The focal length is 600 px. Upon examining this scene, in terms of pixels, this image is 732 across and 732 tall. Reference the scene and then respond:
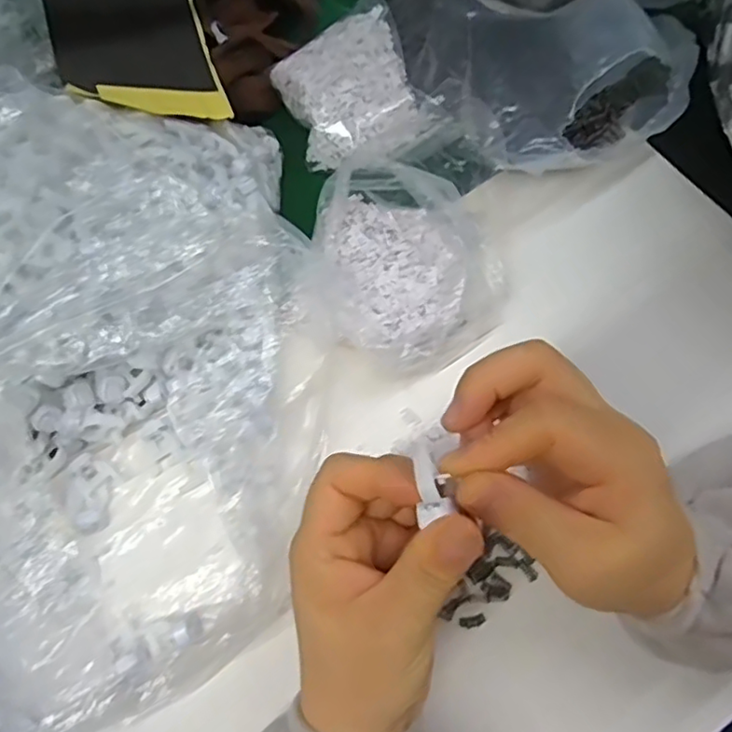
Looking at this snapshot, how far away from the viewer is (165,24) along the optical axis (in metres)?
0.409

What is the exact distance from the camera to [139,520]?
1.112ft

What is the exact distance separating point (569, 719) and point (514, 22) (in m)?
0.377

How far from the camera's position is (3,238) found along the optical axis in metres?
0.332

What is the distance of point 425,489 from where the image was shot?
0.216m

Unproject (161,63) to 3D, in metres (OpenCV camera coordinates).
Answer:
(-0.136, -0.201, 0.391)

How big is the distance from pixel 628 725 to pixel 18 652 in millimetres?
304

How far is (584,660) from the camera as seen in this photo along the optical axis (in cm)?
31.1

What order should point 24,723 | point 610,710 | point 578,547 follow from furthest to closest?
1. point 610,710
2. point 24,723
3. point 578,547

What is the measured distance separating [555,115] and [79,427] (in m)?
0.310

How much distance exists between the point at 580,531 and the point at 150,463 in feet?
0.786

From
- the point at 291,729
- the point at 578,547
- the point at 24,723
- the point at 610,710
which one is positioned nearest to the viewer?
the point at 578,547

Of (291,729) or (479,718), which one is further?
(479,718)

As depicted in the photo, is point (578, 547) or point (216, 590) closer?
point (578, 547)

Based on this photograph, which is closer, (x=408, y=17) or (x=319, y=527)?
(x=319, y=527)

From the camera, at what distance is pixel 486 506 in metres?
0.214

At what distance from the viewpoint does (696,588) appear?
0.764 ft

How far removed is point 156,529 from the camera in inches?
13.27

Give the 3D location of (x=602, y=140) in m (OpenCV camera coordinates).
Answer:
(0.153, -0.146, 0.382)

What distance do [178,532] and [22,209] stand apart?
199 mm

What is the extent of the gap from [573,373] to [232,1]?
378mm

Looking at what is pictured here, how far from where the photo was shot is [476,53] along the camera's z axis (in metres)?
0.342

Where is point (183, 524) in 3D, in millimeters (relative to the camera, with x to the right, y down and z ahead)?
(-101, 88, 335)
